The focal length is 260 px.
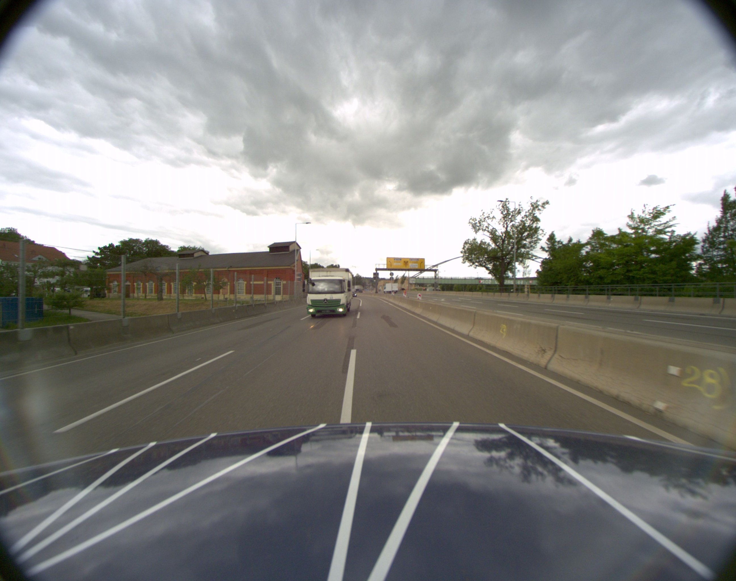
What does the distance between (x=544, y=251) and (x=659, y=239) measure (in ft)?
30.3

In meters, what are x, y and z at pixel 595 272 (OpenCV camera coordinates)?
(20.29, -1.86, 23.26)

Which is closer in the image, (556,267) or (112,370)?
(112,370)

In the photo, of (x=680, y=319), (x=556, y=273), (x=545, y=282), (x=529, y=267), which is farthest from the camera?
(x=529, y=267)

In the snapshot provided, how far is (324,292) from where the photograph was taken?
15181mm

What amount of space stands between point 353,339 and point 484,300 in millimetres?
24984

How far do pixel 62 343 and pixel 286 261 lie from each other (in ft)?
104

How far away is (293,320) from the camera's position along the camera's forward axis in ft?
50.9

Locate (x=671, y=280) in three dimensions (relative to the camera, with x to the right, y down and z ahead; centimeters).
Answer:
(2086, -92, 1786)

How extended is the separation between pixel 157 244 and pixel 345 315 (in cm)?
8643

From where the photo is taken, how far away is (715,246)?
16.4 metres

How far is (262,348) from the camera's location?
7.99 meters

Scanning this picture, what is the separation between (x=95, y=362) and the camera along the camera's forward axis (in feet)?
21.9

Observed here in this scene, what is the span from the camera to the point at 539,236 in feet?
143

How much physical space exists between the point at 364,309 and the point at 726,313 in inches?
784

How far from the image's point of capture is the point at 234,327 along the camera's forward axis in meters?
13.2

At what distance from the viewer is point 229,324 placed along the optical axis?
14095 millimetres

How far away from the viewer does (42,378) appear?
5.51m

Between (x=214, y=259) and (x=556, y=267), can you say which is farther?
(x=214, y=259)

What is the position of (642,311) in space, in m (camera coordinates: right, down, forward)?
(15.37, 1.04, 14.54)

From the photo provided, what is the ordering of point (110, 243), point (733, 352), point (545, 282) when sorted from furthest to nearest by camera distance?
1. point (110, 243)
2. point (545, 282)
3. point (733, 352)

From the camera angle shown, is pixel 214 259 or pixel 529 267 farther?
pixel 214 259

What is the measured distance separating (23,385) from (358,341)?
24.1ft
